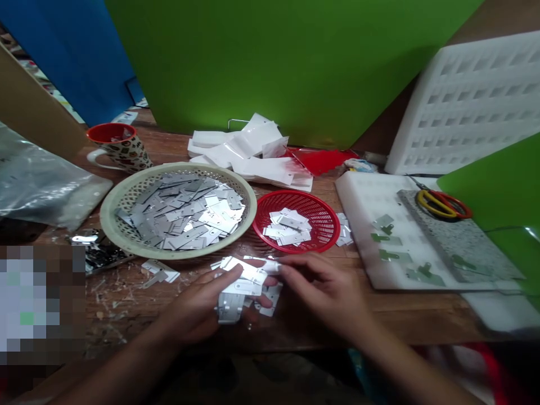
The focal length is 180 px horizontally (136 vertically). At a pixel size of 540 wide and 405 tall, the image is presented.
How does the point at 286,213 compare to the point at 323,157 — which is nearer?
the point at 286,213

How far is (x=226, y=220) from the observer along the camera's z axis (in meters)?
0.306

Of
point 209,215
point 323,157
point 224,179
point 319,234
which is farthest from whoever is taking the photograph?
point 323,157

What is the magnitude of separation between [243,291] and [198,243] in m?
0.112

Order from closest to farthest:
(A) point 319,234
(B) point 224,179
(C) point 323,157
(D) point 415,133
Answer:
(B) point 224,179 < (A) point 319,234 < (D) point 415,133 < (C) point 323,157

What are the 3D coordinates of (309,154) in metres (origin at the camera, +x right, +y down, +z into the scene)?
(0.126, -0.208, 0.582)

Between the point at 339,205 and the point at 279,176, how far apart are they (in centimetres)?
18.5

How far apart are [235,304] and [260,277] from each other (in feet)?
0.173

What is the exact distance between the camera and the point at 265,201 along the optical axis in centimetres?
37.2

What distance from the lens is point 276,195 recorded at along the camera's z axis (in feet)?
1.227

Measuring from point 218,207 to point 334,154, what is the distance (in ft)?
1.570

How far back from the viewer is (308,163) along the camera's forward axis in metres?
0.556

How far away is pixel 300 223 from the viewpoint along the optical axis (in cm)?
37.8

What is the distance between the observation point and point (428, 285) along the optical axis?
1.006ft

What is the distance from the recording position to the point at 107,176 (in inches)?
15.48

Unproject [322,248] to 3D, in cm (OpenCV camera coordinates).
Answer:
(8.6, 10.0, 30.0)

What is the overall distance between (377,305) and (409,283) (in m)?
0.082

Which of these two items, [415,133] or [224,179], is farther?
[415,133]

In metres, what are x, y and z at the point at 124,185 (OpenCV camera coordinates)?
(-0.239, -0.036, 0.274)

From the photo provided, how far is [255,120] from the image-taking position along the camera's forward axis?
0.467m

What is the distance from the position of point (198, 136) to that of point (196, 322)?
0.501 metres

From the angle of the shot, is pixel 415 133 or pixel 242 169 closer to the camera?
pixel 242 169

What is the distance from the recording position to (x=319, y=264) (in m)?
0.212
